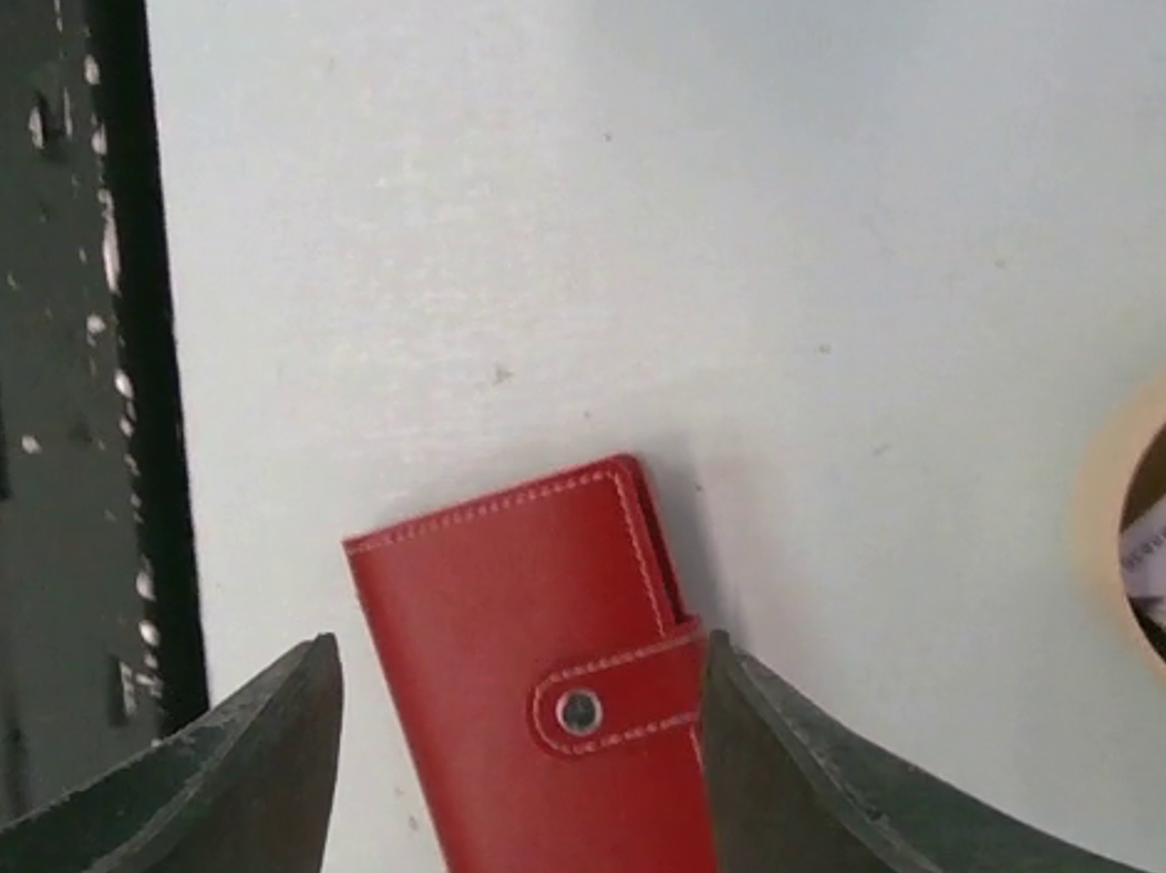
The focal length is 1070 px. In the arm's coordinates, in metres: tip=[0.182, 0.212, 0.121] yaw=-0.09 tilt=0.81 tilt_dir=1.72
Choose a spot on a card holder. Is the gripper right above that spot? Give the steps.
Card holder: at (537, 631)
Going straight down, the gripper lands at: (613, 577)
Gap right in the image ~ -0.017 m
Gap up in the image ~ -0.013 m
Image right, in the arm's axes = (cos(yaw), sin(yaw)) = (cos(-0.09), sin(-0.09)) = (0.996, -0.090)
Image up, in the arm's axes = (-sin(yaw), cos(yaw)) = (0.090, 0.996)
Move = gap right * image right + gap up * image up = -0.017 * (0.996, -0.090) + (-0.013) * (0.090, 0.996) = (-0.018, -0.011) m
Goal = tip + move = (0.182, 0.212) + (-0.018, -0.011) = (0.164, 0.201) m
Length of the move = sqrt((-0.018)**2 + (-0.011)**2) = 0.021 m
Lined up (within 0.02 m)? 0.021 >= 0.02, so no
